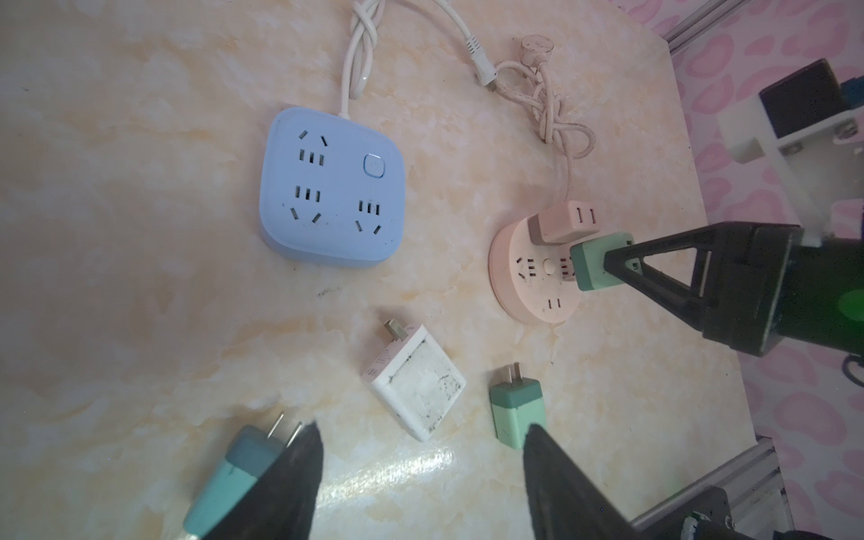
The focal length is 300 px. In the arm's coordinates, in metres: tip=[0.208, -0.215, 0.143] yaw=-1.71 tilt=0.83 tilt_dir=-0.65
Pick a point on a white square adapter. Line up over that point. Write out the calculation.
White square adapter: pixel (412, 377)
Going straight down, the gripper lands at: (330, 388)
Error right in the picture ≈ 0.047 m
Error up in the picture ≈ 0.008 m
Picture right, in the arm's axes = (cos(yaw), sin(yaw)) = (cos(-1.71), sin(-1.71)) = (-0.139, -0.990)
Picture up, in the arm's axes = (-sin(yaw), cos(yaw)) = (0.990, -0.139)
Move = error right · picture right + error up · picture up = 0.047 · (-0.139, -0.990) + 0.008 · (0.990, -0.139) = (0.001, -0.048) m
Target = tip + move = (0.208, -0.215) + (0.001, -0.048) = (0.209, -0.263) m
Distance to move = √(0.001² + (-0.048)²) = 0.048 m
Lined up to begin with (within 0.02 m)? 0.048 ≥ 0.02, so no
